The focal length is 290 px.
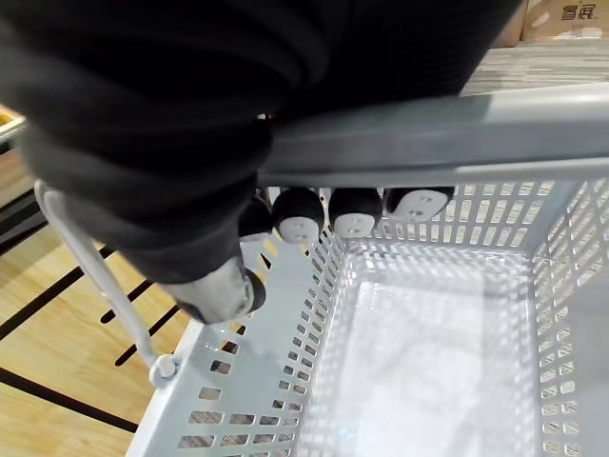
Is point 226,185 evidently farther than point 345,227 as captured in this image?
No

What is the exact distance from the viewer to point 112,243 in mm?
60

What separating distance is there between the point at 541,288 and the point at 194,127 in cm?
35.5

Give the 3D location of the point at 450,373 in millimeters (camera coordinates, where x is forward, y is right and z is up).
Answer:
(290, 155, -135)

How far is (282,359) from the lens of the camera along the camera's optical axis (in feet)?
0.833

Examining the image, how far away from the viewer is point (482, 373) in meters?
0.283

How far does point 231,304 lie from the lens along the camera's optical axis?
0.092 m

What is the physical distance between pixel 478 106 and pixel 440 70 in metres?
0.011

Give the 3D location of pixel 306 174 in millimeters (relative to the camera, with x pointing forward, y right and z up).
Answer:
(81, 3, 18)

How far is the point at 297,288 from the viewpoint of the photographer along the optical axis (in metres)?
0.270

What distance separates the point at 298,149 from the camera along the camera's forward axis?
7.5cm

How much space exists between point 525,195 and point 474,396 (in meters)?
0.195

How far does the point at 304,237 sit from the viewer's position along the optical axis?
0.103 meters

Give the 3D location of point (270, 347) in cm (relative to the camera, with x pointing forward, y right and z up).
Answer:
(23.5, -2.1, -8.8)

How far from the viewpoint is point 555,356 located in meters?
0.245

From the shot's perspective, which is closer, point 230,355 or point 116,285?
point 116,285

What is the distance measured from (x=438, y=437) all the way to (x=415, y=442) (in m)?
0.021

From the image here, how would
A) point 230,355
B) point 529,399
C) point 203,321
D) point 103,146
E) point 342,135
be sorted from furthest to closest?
point 529,399 → point 230,355 → point 203,321 → point 342,135 → point 103,146

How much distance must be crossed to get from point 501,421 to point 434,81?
0.321m

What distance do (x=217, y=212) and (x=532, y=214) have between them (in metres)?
0.321

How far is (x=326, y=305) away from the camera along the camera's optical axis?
331 millimetres

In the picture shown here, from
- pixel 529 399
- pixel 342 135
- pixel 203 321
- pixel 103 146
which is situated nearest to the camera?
pixel 103 146

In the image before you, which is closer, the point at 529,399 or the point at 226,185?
the point at 226,185
